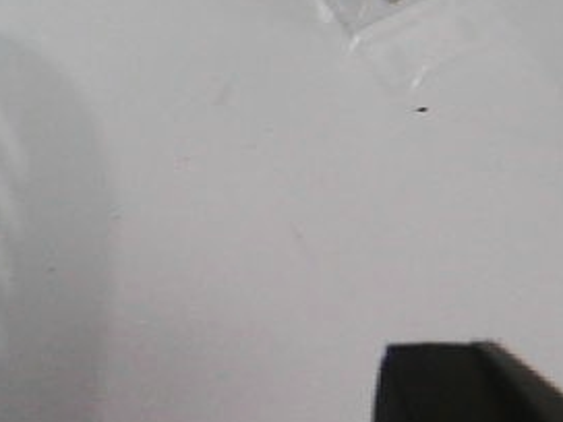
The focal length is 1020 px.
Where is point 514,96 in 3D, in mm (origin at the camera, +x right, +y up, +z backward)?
(82, 42, -381)

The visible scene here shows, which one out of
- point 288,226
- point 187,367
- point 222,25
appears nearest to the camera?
point 187,367

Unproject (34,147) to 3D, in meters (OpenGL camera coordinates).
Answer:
(-0.085, 0.022, -0.346)

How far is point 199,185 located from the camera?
351mm

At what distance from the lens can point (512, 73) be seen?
1.261 ft

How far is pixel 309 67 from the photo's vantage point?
0.37 m

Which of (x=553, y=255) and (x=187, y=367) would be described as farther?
(x=553, y=255)

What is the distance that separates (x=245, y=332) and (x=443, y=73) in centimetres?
12.2

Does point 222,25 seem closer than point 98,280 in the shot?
No

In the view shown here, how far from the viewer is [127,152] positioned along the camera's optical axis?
13.81 inches

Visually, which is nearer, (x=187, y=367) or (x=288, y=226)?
(x=187, y=367)

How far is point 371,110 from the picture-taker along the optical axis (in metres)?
0.37

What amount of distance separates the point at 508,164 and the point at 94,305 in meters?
0.15

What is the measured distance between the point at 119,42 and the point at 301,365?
0.13m

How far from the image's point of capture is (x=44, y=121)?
35.0cm

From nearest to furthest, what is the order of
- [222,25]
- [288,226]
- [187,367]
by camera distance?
[187,367] < [288,226] < [222,25]

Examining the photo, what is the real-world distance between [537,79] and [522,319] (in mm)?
90

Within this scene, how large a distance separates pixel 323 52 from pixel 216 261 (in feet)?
0.30

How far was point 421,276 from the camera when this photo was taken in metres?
0.35

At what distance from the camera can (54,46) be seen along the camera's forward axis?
1.181ft

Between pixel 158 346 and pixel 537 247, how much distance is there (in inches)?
5.22

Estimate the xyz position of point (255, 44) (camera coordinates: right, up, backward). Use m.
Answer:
(-0.009, 0.061, -0.373)

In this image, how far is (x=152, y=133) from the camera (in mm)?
355
